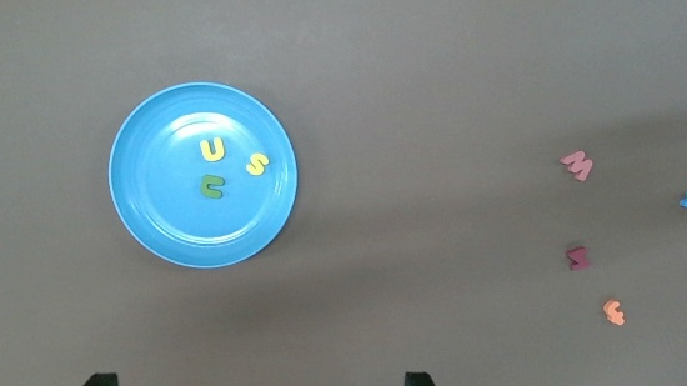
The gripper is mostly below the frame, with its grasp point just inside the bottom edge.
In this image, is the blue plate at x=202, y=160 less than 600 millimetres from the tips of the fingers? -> yes
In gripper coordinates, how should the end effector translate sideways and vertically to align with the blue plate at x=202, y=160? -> left 89 millimetres; up 73 millimetres
